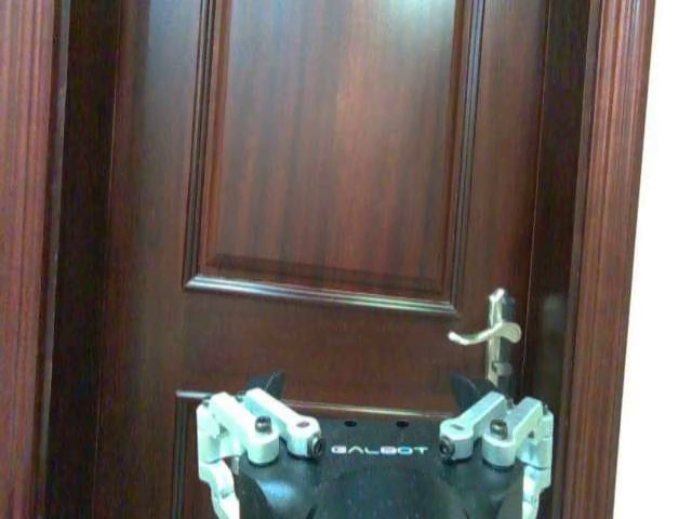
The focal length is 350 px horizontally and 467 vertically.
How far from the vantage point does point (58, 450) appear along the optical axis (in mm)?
467

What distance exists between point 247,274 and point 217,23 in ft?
0.98

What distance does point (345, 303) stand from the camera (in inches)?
22.35

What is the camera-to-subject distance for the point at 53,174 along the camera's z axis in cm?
44.1

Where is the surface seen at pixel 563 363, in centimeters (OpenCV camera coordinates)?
(30.2, 11.4, 50.0)

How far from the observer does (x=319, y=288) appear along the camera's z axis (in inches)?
22.40

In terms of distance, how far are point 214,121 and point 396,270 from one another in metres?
0.34

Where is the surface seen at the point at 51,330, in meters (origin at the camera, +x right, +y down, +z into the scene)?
(-0.379, 0.070, 0.444)

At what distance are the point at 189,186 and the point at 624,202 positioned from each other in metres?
0.63

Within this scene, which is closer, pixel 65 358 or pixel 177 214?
pixel 65 358

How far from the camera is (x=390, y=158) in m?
0.58

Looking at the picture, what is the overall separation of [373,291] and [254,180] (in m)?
0.23

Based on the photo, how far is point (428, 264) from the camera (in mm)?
583

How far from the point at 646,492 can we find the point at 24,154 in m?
0.91

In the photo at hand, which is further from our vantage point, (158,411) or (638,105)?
(158,411)

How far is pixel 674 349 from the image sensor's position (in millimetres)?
520

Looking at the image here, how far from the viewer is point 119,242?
1.766 feet

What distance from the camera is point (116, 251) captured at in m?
0.54

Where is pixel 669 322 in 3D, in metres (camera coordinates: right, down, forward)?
(0.469, 0.074, 0.519)

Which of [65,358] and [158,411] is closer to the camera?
[65,358]

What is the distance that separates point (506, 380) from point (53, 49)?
72.4 centimetres
